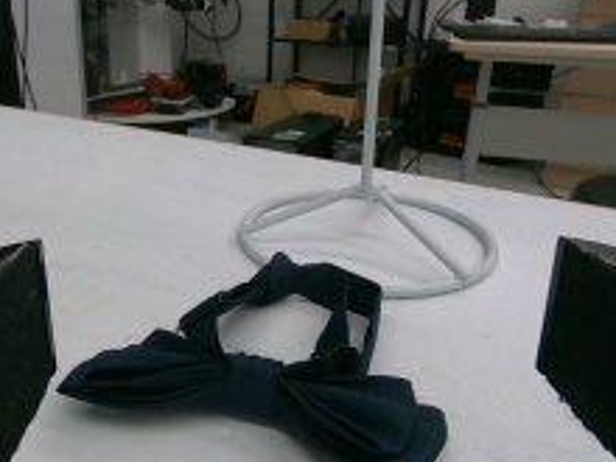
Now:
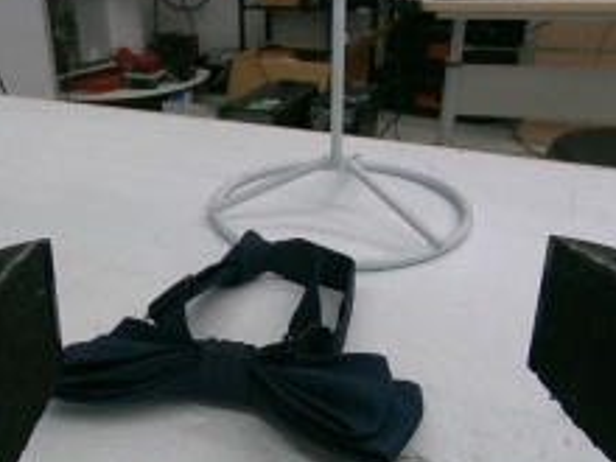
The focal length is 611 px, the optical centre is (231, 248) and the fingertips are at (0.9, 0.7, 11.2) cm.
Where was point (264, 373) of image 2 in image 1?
[292, 389]
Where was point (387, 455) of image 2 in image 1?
out of view
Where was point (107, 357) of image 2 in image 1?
[138, 364]
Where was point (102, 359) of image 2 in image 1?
[133, 366]
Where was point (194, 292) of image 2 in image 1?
[224, 308]
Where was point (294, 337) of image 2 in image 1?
[321, 356]
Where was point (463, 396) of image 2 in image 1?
[486, 424]
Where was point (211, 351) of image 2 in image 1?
[240, 365]
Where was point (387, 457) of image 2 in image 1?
out of view
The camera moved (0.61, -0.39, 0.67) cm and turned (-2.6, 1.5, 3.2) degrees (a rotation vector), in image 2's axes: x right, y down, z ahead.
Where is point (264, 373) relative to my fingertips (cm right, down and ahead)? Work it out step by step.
Match in image 1: (292, 389)
Lens distortion: small
With the camera's turn undone = (292, 389) rotated by (2.6, -1.5, -3.2) degrees = (282, 357)
Parallax in x = 282 - 264 = 18 px
Pixels from centre = 282 - 231 = 51 px
Depth = (focal length * move right - pixels from centre * move ahead) / parallax = (611 * 0.61 - 51 * 0.67) / 18 = (372.71 - 34.17) / 18 = 338.54 / 18 = 18.8 cm
Right of the camera = (x - centre x) * depth / focal length = (264 - 231) * 18.8 / 611 = 1.0 cm
Down from the camera = (y - centre y) * depth / focal length = (373 - 248) * 18.8 / 611 = 3.8 cm
Offset = (right, down, depth) - fingertips = (1.0, 3.8, 18.8) - (0.9, 0.7, 11.2) = (0.1, 3.1, 7.6) cm
If I closed now, would that point be between the fingertips? no
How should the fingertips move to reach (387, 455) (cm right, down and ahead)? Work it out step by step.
Match in image 1: out of view, so can't triangulate
Depth by eye ≈ 15.7 cm
Right of the camera = (x - centre x) * depth / focal length = (387 - 231) * 15.7 / 611 = 4.0 cm
Down from the camera = (y - centre y) * depth / focal length = (455 - 248) * 15.7 / 611 = 5.3 cm
Offset = (right, down, depth) - fingertips = (4.0, 5.3, 15.7) - (0.9, 0.7, 11.2) = (3.1, 4.6, 4.5) cm
If I closed now, would that point be between the fingertips? no
